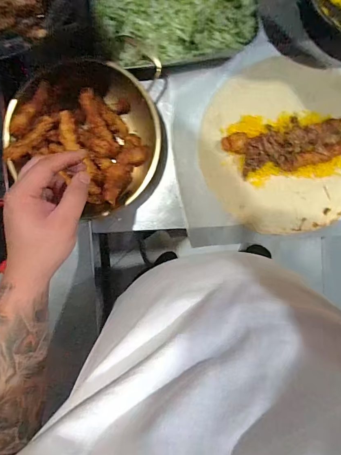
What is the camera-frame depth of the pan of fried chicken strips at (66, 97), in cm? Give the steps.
Opposite edges: (27, 81), (149, 184)
True size parallel to the image plane: about 24.0 cm
Size in the image = sqrt((149 - 27)^2 + (184 - 81)^2) = 160 px
Focal length: about 320 px
Depth = focal length * true size / size in the image = 320 * 24.0 / 160 = 48.0 cm
